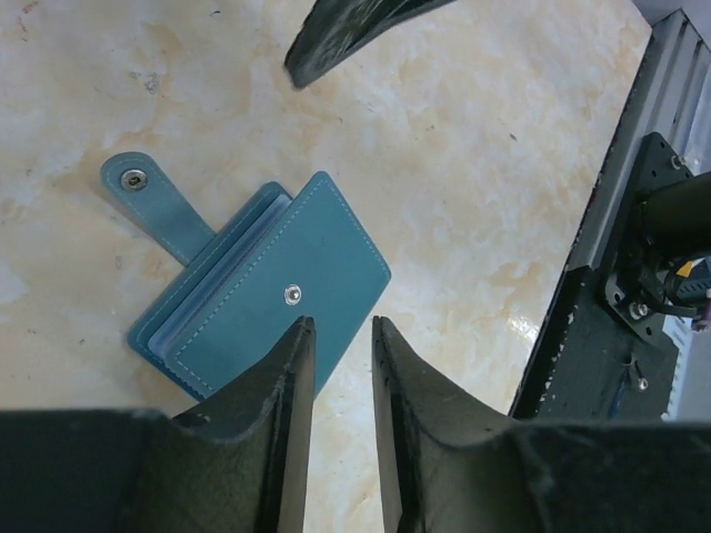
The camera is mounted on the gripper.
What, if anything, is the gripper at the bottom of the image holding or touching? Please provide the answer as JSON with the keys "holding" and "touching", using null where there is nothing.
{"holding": null, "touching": null}
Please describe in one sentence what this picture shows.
A teal, stitched, wallet-like case with an unfastened snap strap lies on a mottled cream surface, with dark gripper fingers in the foreground and mechanical equipment at the right.
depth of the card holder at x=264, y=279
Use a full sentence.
From the lens, the card holder at x=264, y=279 is about 7 inches away.
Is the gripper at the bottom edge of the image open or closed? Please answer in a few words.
Slightly open.
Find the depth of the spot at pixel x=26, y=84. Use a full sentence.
The range from the camera to the spot at pixel x=26, y=84 is 8 inches.
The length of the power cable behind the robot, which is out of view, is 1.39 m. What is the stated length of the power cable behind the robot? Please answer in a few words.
1.39 m.
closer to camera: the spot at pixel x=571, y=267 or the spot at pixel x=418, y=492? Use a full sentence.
Of the spot at pixel x=571, y=267 and the spot at pixel x=418, y=492, nearest the camera position is the spot at pixel x=418, y=492.
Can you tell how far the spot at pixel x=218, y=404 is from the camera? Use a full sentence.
Relative to the camera, the spot at pixel x=218, y=404 sits at a depth of 3 inches.
